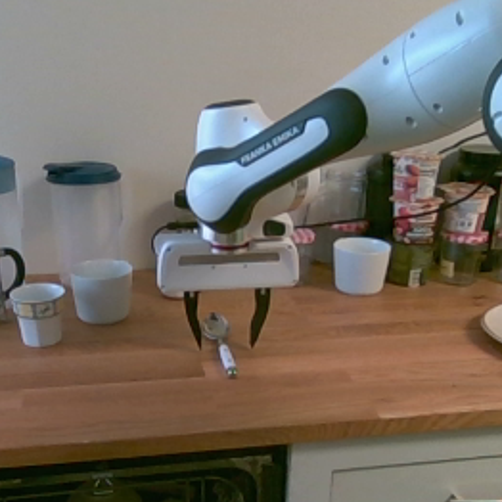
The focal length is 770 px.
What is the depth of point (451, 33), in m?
0.67
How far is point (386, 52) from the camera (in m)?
0.74
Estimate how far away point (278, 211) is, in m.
0.92
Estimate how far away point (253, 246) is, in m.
1.04
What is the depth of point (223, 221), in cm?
87.7
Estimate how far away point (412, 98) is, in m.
0.72
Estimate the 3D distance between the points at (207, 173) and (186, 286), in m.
0.24
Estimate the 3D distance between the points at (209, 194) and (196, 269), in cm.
20.5
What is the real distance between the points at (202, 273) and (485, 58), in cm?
49.3
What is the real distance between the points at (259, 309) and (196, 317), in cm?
9.2
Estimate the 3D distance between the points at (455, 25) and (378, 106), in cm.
9.7
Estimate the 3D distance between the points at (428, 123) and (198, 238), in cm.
38.9
